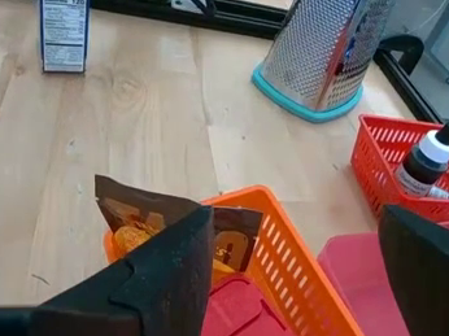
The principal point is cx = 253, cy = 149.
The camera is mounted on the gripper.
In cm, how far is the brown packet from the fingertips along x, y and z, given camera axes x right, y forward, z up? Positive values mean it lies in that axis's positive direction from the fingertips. (-6.8, 8.8, -0.8)
